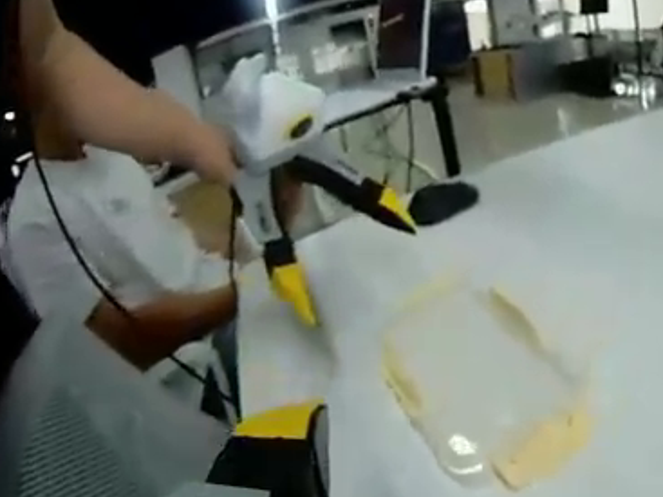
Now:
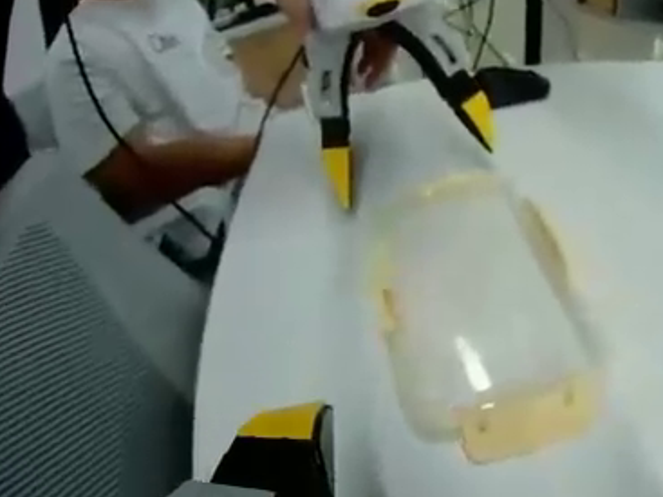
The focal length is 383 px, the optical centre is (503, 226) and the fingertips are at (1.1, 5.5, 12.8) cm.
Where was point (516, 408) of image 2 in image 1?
[535, 438]
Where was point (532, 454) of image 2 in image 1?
[557, 468]
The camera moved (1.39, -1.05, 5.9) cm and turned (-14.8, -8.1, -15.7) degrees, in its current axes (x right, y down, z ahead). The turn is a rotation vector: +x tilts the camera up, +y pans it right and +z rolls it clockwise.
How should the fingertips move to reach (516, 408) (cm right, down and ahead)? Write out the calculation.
In image 1: (535, 438)
Lens distortion: too large to triangulate
Depth ≈ 17.3 cm
Right of the camera ≈ 0.6 cm
Down from the camera ≈ 8.9 cm
Offset = (right, down, depth) − fingertips = (0.6, 8.9, 17.3) − (1.1, 5.5, 12.8) = (-0.5, 3.4, 4.5) cm
Between the fingers? no
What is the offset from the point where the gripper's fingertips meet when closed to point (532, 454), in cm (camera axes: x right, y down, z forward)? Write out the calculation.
In image 1: (557, 468)
Lens distortion: too large to triangulate
Depth ≈ 15.5 cm
Right of the camera ≈ 1.3 cm
Down from the camera ≈ 10.6 cm
Offset = (right, down, depth) − fingertips = (1.3, 10.6, 15.5) − (1.1, 5.5, 12.8) = (0.2, 5.1, 2.7) cm
Between the fingers? no
